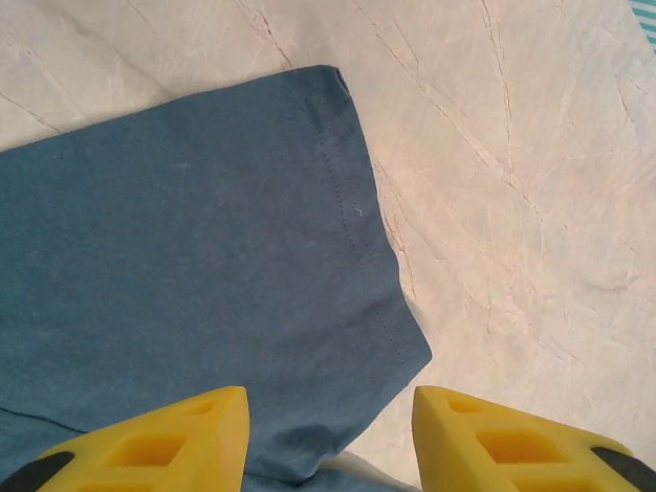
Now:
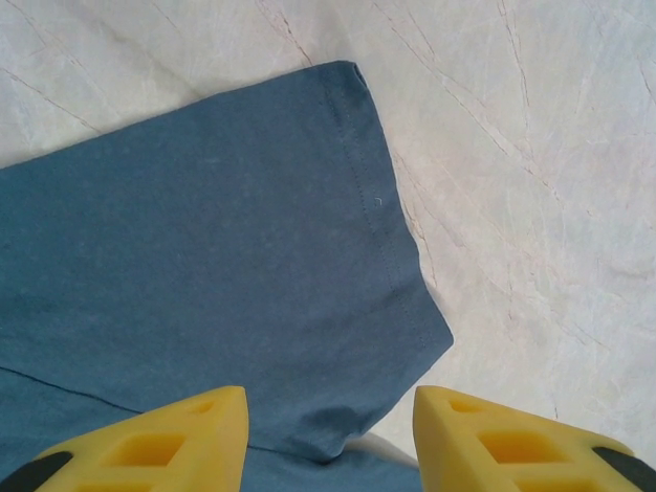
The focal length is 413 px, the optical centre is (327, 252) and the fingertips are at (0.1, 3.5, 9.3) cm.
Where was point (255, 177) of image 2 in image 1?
[229, 184]
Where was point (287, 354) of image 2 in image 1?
[260, 370]
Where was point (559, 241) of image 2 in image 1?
[537, 255]
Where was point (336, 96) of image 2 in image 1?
[317, 102]
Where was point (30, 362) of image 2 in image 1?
out of view
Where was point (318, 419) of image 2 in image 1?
[291, 438]
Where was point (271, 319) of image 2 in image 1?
[244, 334]
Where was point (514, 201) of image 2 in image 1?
[494, 214]
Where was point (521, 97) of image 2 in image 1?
[503, 110]
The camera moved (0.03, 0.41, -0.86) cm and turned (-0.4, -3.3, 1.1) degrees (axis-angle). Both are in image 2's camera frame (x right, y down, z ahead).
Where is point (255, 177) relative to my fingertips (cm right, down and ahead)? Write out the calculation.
In image 1: (229, 184)
Lens distortion: small
Without the rotation = (229, 184) rotated by (0.4, 3.3, -1.1) degrees = (252, 184)
Shift in y = 184 - 177 = 7 px, too small to triangulate
Estimated depth: about 18.0 cm
Right of the camera = (x - centre x) * depth / focal length = (255 - 327) * 18.0 / 413 = -3.1 cm
Down from the camera = (y - centre y) * depth / focal length = (177 - 252) * 18.0 / 413 = -3.3 cm
From the fingertips = (right, down, depth) - fingertips = (-3.1, -3.3, 18.0) - (0.1, 3.5, 9.3) = (-3.2, -6.8, 8.7) cm
Between the fingers? no
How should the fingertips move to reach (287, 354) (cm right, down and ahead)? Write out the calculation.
In image 1: (260, 370)
Lens distortion: small
Without the rotation = (260, 370) rotated by (0.4, 3.3, -1.1) degrees = (287, 367)
Shift in y = 367 - 354 = 13 px
Pixels from centre = 367 - 252 = 115 px
Depth = (focal length * move down - pixels from centre * move ahead) / shift = (413 * 0.41 - 115 * (-0.86)) / 13 = (169.33 - (-98.9)) / 13 = 268.23 / 13 = 20.6 cm
Right of the camera = (x - centre x) * depth / focal length = (287 - 327) * 20.6 / 413 = -2.0 cm
Down from the camera = (y - centre y) * depth / focal length = (354 - 252) * 20.6 / 413 = 5.1 cm
From the fingertips = (right, down, depth) - fingertips = (-2.0, 5.1, 20.6) - (0.1, 3.5, 9.3) = (-2.1, 1.6, 11.3) cm
Between the fingers? no
